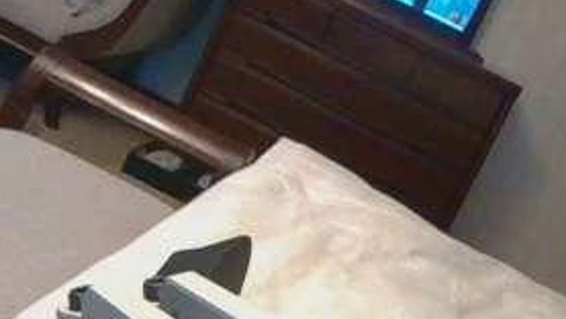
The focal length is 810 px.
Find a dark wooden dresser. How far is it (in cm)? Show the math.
Location: (303, 66)
Edge pixels: (218, 31), (488, 148)
Apparent span = √((488 - 218)² + (148 - 31)²) = 294 px
Physical span ≈ 109.8 cm
Distance = focal length · physical span / apparent span = 810 · 109.8 / 294 = 302.5 cm
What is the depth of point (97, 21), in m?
2.800
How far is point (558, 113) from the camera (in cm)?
343.7
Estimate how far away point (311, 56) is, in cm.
299.8
